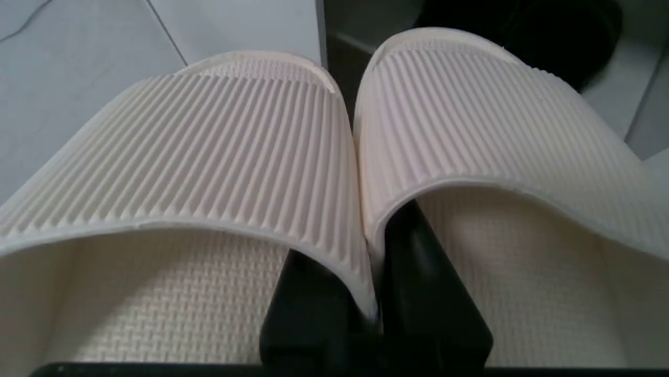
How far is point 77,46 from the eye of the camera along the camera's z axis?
72.1cm

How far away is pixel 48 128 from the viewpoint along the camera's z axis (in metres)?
0.682

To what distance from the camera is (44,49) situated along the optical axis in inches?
28.23

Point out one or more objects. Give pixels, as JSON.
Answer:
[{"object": "white slippers", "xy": [345, 157]}]

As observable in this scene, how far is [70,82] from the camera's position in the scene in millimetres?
706
